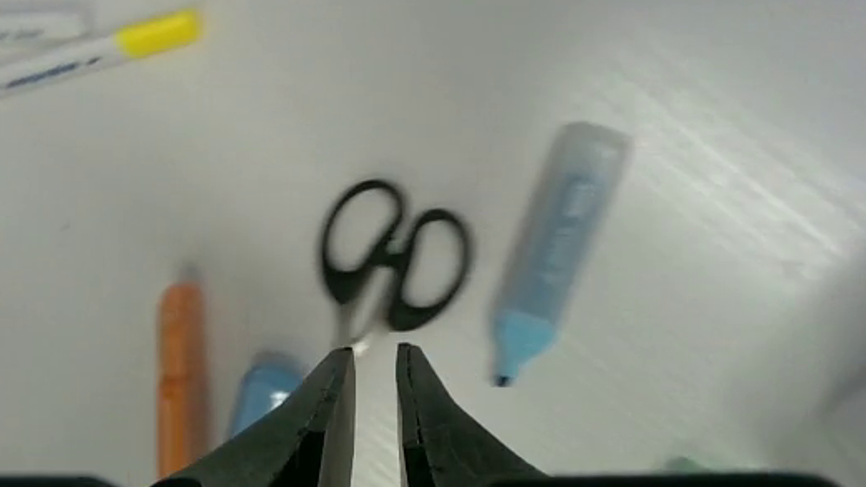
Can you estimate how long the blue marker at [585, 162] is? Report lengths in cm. Probably 10.3 cm.
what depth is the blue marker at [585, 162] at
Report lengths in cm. Estimated at 23.7 cm.
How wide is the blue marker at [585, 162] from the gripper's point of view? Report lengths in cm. 2.4 cm, roughly.
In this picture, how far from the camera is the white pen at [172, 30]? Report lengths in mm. 248 mm or so.
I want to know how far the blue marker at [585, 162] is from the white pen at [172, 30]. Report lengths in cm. Around 16.2 cm, point to point.
